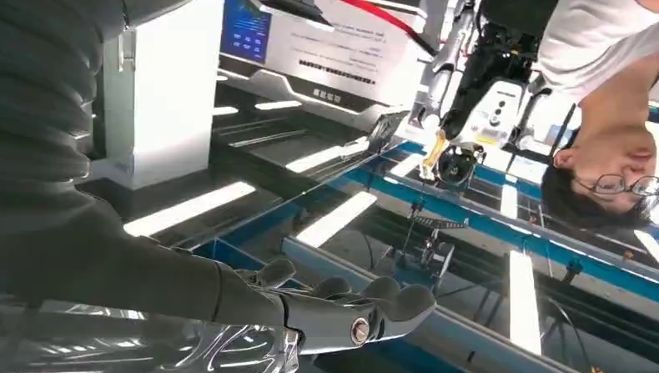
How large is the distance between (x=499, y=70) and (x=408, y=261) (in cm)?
124.3

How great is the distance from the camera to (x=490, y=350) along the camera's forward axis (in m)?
2.265

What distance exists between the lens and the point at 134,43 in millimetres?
2788

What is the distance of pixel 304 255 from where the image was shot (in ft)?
9.045

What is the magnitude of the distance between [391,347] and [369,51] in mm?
6107

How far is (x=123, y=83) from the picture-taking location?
297.9cm

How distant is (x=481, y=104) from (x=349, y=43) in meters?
5.897

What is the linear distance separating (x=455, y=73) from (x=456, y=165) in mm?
527

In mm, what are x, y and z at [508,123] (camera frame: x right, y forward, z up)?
(931, 1863, 325)

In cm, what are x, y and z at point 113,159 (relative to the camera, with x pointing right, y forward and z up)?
(-199.4, 333.9, 24.6)

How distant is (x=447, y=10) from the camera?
314.4 cm

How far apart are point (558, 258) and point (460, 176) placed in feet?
9.520

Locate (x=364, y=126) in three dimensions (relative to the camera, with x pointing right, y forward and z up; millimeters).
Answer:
(725, 7568, 1253)

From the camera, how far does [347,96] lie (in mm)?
7551

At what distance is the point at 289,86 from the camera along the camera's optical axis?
8.091 metres

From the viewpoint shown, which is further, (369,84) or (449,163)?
(369,84)

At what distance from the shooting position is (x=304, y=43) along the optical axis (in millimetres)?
7633

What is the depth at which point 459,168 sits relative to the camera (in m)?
2.133

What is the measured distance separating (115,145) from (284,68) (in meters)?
5.342

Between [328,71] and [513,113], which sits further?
[328,71]
